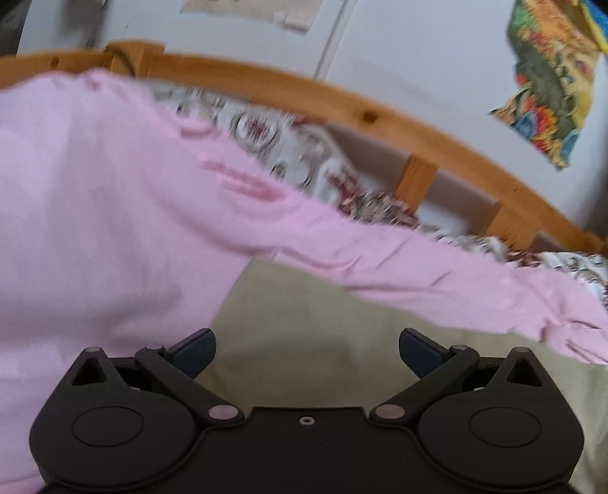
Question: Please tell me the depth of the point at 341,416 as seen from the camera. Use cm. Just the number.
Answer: 5.9

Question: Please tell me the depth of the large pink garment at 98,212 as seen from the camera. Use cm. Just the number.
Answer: 13.6

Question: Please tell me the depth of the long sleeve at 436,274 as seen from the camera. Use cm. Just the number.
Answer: 30.8

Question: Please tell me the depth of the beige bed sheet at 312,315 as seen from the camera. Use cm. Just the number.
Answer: 19.6

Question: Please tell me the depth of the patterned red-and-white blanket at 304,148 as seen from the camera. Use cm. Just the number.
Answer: 35.1

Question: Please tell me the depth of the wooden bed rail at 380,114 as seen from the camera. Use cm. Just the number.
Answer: 35.8

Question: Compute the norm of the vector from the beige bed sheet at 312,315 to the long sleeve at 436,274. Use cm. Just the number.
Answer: 18.8

